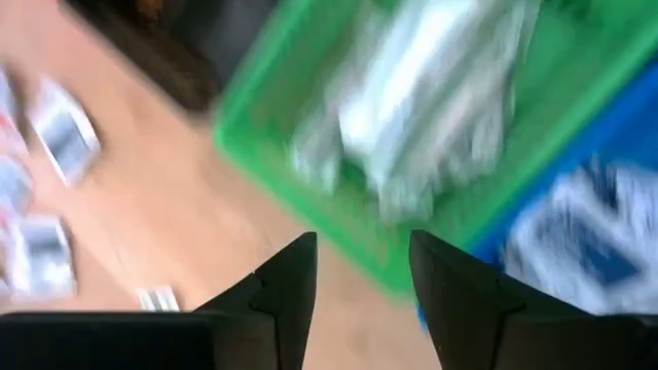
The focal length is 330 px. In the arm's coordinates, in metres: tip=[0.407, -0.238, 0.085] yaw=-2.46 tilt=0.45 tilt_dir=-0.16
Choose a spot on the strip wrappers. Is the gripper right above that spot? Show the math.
Strip wrappers: at (411, 98)
Where the gripper would land: (387, 222)
Offset right in the picture ≈ 0.012 m
Offset up in the picture ≈ 0.055 m
Picture right, in the arm's axes = (cos(yaw), sin(yaw)) = (cos(-2.46), sin(-2.46)) = (-0.777, -0.630)
Picture up, in the arm's axes = (-sin(yaw), cos(yaw)) = (0.630, -0.777)
Move = offset right · picture right + offset up · picture up = 0.012 · (-0.777, -0.630) + 0.055 · (0.630, -0.777) = (0.025, -0.050) m
Goal = tip + move = (0.407, -0.238) + (0.025, -0.050) = (0.432, -0.288) m
Distance to move = √(0.025² + (-0.050)²) = 0.056 m
Lined up (within 0.02 m)? 0.056 ≥ 0.02, so no
